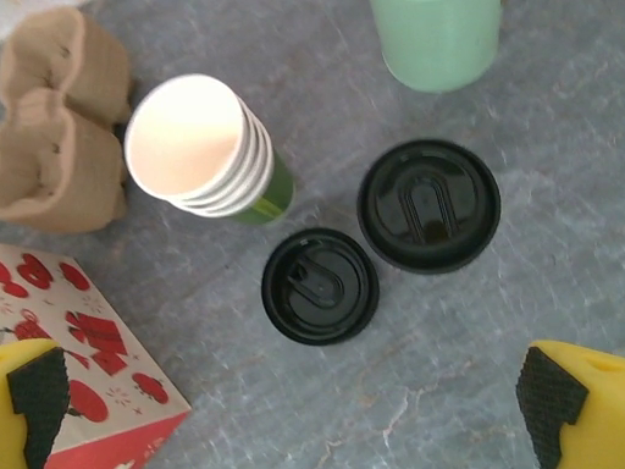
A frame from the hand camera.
Q1. Is the direct distance between the green cup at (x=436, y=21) and the gripper's fingertips at most 10 centimetres? Yes or no?
A1. no

Q2. If the robot picked up the black lid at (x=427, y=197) and carried it over to the green cup, would it move up or down in the image?
A2. up

Q3. Looking across the image horizontally, which side of the black lid are the gripper fingers on?
A3. left

Q4. moving the gripper 30 centimetres forward: do the fingertips end up short of the black lid? Yes or no?
A4. no

